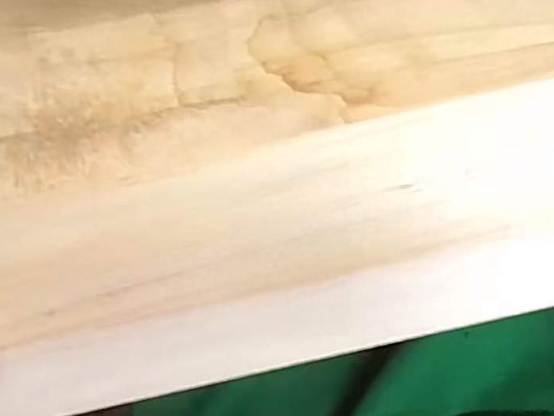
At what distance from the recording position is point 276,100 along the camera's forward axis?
0.365 metres

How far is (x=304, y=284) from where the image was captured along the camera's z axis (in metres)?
0.241

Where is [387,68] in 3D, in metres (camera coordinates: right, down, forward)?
(0.070, -0.085, 0.354)

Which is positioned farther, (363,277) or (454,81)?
(454,81)

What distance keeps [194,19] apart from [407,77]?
0.139 metres

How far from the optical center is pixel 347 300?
239 millimetres

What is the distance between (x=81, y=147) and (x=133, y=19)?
0.088 m

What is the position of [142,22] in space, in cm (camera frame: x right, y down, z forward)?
(-8.0, -11.4, 39.0)

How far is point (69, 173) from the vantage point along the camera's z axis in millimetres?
382

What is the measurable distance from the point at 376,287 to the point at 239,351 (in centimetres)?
6.4

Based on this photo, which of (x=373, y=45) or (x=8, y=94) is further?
(x=8, y=94)

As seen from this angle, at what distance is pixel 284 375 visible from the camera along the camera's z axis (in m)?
0.430

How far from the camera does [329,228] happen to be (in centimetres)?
24.1

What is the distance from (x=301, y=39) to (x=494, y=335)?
0.856ft

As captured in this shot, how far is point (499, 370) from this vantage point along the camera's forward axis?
414 millimetres

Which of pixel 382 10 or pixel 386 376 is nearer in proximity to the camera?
pixel 382 10

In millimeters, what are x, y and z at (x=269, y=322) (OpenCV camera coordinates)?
(-2, 49, 242)

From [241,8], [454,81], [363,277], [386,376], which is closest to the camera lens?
[363,277]

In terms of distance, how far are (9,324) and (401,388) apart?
0.272 meters

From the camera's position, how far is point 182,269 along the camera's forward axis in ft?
0.829

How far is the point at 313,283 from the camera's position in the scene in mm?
241

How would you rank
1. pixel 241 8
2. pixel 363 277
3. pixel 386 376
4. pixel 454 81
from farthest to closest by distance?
1. pixel 386 376
2. pixel 241 8
3. pixel 454 81
4. pixel 363 277

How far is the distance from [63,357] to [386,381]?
0.802 ft
